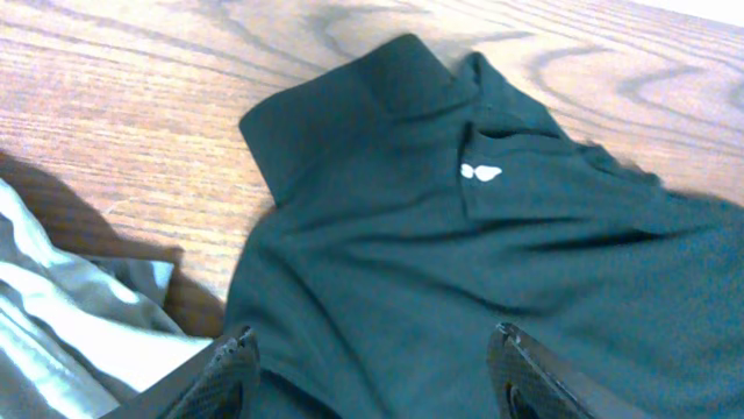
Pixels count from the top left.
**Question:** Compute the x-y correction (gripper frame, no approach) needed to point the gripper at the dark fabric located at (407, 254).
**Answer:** right: 2.6 centimeters; down: 9.1 centimeters

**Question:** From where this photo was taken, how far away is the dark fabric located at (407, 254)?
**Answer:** 29.9 centimeters

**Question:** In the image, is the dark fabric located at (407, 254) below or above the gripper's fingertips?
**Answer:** above

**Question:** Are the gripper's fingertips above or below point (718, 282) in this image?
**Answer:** below

